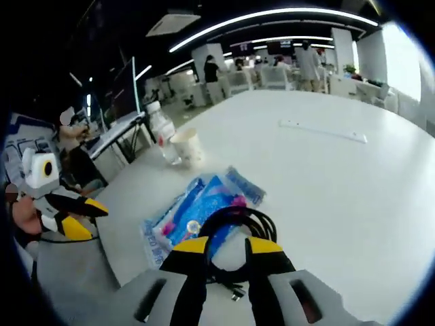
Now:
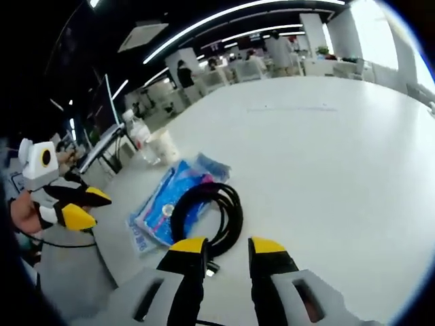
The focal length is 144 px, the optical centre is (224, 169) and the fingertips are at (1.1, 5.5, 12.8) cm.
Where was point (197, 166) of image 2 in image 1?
[229, 182]
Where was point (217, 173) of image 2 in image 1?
[250, 195]
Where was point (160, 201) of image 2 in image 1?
[185, 216]
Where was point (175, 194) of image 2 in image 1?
[203, 211]
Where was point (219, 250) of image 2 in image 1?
[245, 276]
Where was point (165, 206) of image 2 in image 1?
[190, 222]
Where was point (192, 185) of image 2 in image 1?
[222, 204]
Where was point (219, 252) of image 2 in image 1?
[245, 278]
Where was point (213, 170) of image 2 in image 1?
[246, 192]
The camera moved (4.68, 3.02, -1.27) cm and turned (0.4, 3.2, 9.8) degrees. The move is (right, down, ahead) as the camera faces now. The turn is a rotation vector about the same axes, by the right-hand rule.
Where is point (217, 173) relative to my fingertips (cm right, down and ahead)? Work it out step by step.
Same point in image 1: (250, 195)
Lens distortion: small
Without the rotation = (250, 195) rotated by (-0.4, -3.2, -9.8) degrees = (246, 192)
Shift in x = 246 - 217 = 29 px
Pixels from centre = 246 - 224 = 22 px
Depth = (focal length × move right - pixels from centre × move ahead) / shift = (144 × 4.68 - 22 × (-1.27)) / 29 = (673.92 - (-27.94)) / 29 = 701.86 / 29 = 24.2 cm
Right of the camera = (x - centre x) × depth / focal length = (217 - 224) × 24.2 / 144 = -1.2 cm
Down from the camera = (y - centre y) × depth / focal length = (173 - 169) × 24.2 / 144 = 0.7 cm
Offset = (right, down, depth) - fingertips = (-1.2, 0.7, 24.2) - (1.1, 5.5, 12.8) = (-2.3, -4.8, 11.4) cm
Is that point where the fingertips would close? no
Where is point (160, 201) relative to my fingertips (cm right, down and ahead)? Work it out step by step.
Same point in image 1: (185, 216)
Lens distortion: too large to triangulate
Depth ≈ 20.9 cm
Right of the camera ≈ -10.1 cm
Down from the camera ≈ 5.1 cm
Offset = (right, down, depth) - fingertips = (-10.1, 5.1, 20.9) - (1.1, 5.5, 12.8) = (-11.2, -0.4, 8.1) cm
Is that point where the fingertips would close? no
